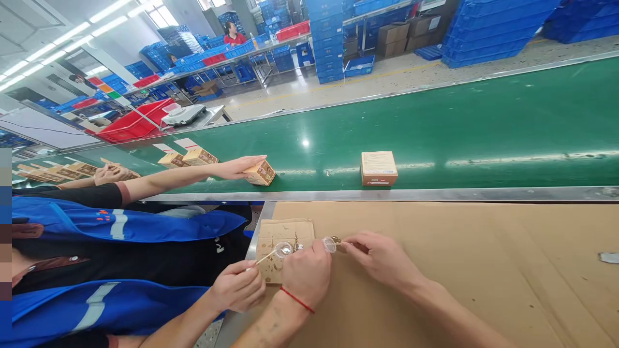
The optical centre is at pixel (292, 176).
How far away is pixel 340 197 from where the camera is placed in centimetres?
42.7

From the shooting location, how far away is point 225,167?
0.445m

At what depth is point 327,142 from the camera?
586 millimetres

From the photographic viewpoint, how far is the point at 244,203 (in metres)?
0.735

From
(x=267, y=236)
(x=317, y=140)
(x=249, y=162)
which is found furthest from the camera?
(x=317, y=140)

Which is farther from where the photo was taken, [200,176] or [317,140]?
[317,140]

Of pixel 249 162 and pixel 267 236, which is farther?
pixel 249 162

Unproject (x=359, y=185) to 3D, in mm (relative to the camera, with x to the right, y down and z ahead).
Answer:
(190, 32, 438)

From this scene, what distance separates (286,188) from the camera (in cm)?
49.5

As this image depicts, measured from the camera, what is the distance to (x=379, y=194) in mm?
407

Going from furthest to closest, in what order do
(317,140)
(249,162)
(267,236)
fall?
(317,140) > (249,162) > (267,236)

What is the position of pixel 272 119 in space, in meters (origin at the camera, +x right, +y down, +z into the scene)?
(-0.099, -0.393, 0.797)

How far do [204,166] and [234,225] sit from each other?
15.12 inches

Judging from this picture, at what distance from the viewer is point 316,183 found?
477 millimetres

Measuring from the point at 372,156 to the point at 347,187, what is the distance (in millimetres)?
128

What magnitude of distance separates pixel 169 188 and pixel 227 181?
0.599 ft

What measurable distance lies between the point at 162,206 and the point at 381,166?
3.389 feet

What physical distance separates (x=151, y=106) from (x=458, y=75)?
323.7 cm

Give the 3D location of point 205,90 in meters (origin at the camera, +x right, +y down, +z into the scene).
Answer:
(-2.038, -2.703, 3.645)

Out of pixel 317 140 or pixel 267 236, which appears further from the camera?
pixel 317 140

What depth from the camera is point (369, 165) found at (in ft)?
1.275

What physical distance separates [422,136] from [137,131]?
187.1cm

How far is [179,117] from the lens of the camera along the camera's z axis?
44.27 inches
